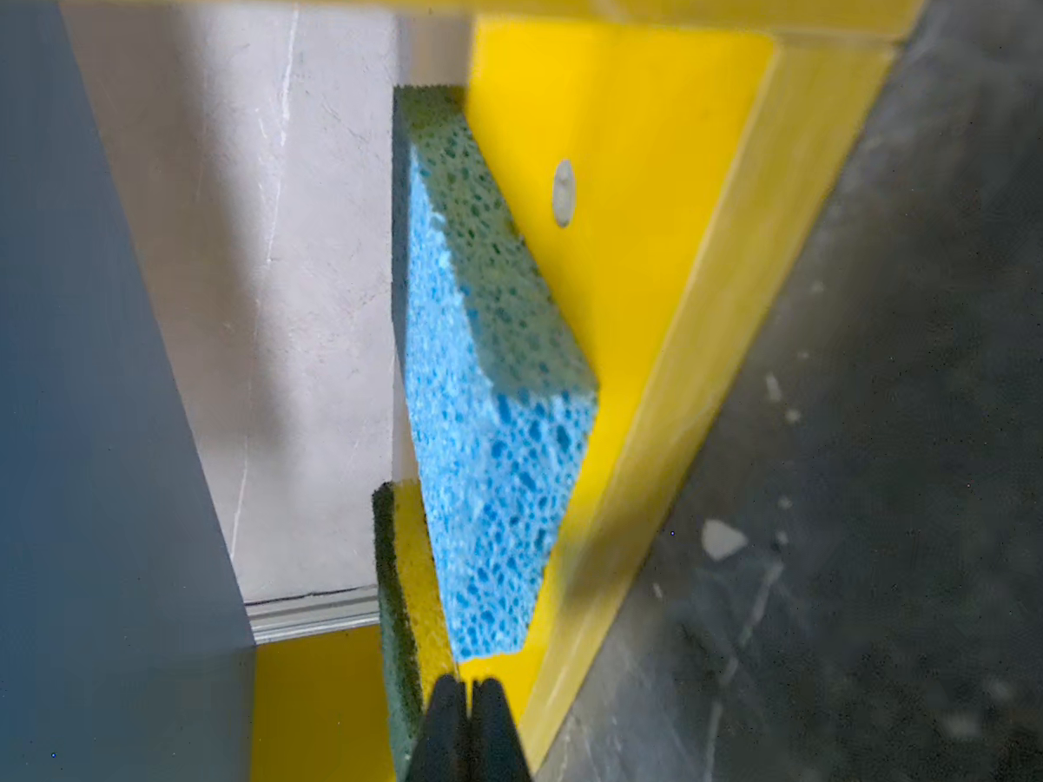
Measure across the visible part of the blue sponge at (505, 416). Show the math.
Physical span ≈ 12.2 cm
Endpoints: (452, 89), (535, 600)
Apparent span = √((535 - 452)² + (600 - 89)²) = 518 px
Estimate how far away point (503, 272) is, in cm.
10.4
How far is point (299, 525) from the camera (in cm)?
71.2
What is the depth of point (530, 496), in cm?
9.5
